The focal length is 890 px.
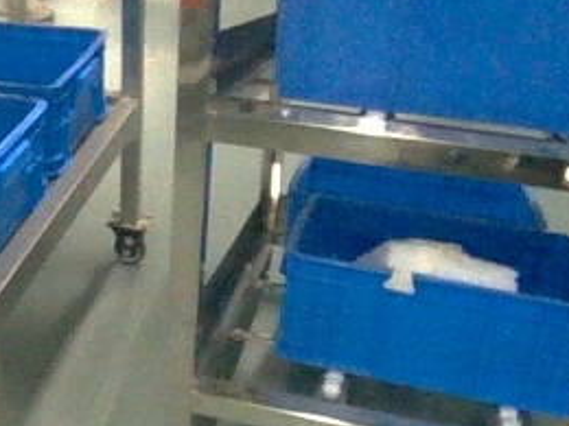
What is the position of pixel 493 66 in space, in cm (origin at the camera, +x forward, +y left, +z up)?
(100.3, -22.0, 15.7)

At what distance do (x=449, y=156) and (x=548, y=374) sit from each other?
16.22 inches

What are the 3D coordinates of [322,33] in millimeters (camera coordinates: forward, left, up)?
(1019, -40, 201)

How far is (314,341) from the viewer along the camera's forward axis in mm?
1271

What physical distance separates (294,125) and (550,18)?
283 mm

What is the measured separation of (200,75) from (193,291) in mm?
287

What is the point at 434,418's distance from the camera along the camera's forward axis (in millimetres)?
1322

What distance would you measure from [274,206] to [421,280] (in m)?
0.673

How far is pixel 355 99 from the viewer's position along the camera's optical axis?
103.7 cm

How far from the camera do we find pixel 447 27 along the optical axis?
99.4cm

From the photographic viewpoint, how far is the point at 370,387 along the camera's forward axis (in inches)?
52.78

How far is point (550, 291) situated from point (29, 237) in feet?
2.644

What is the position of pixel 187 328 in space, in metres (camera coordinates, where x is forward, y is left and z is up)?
(1.147, 0.128, -0.152)

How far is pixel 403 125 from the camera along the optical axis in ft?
3.350

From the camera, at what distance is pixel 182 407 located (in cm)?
120.6

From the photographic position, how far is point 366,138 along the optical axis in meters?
0.985

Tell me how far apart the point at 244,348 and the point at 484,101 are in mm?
623

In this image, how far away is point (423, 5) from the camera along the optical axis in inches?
38.95
